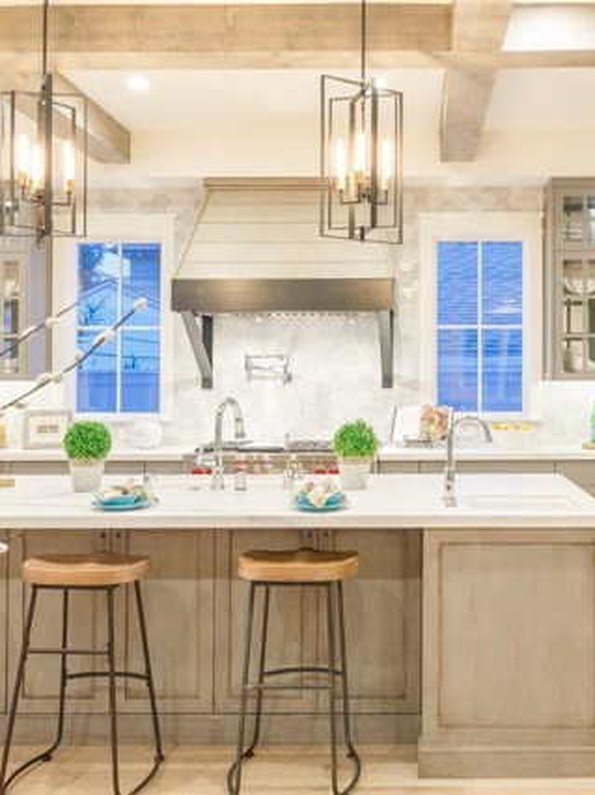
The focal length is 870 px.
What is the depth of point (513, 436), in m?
5.887
